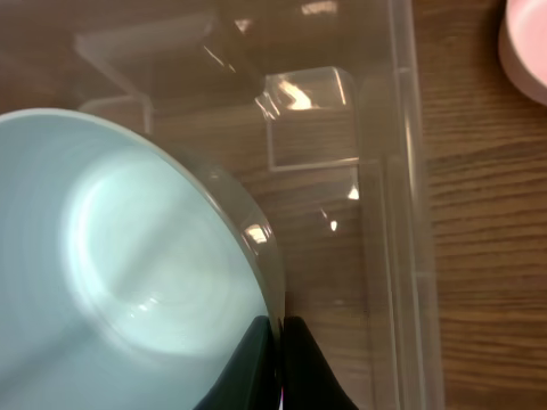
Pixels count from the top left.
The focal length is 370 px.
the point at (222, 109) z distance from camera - 301 mm.
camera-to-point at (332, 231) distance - 281 mm.
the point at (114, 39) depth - 225 mm.
